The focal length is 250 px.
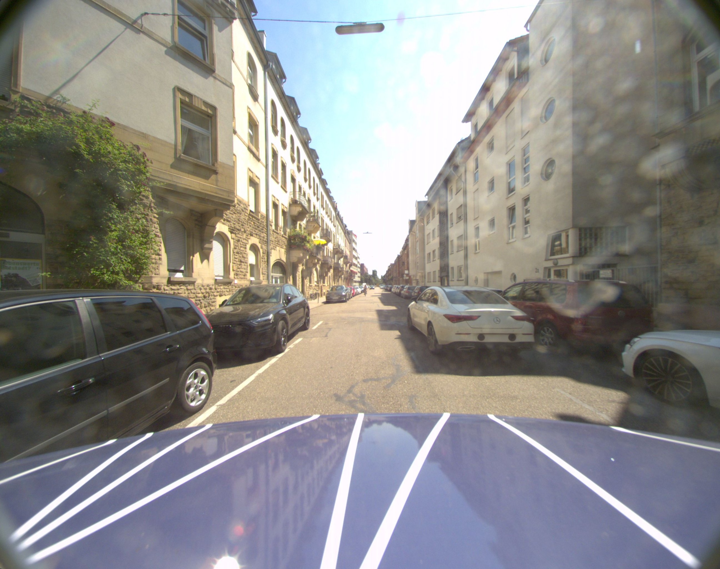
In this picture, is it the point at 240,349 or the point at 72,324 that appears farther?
the point at 240,349

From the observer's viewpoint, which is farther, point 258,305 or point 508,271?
point 508,271

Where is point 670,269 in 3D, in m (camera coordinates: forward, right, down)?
(7.17, 8.77, -0.50)

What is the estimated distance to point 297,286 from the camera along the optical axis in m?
22.5

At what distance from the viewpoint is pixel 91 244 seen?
5.96m

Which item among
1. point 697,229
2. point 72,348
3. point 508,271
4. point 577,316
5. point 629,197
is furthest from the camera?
point 508,271

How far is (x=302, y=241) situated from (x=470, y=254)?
46.7 ft

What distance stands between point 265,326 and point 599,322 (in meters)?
6.62

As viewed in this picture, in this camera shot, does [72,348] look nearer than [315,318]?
Yes

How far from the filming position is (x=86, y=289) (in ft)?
20.7

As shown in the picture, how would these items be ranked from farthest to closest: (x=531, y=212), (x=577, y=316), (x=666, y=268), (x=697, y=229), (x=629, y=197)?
1. (x=531, y=212)
2. (x=629, y=197)
3. (x=666, y=268)
4. (x=697, y=229)
5. (x=577, y=316)

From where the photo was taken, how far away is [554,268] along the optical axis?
11.8 meters

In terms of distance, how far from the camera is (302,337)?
26.8ft

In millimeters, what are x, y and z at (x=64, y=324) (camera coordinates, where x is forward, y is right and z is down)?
(2035, -2393, 297)

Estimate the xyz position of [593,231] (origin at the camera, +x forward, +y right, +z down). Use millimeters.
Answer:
(10503, 9647, -2303)

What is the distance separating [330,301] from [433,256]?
706 inches

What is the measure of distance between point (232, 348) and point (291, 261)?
16165mm

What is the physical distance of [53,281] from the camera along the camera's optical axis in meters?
5.97

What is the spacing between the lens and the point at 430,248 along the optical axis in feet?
118

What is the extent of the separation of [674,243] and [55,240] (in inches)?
631

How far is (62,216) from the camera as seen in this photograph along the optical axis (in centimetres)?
610

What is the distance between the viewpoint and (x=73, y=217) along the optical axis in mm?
6218

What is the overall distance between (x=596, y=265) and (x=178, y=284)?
15977 mm
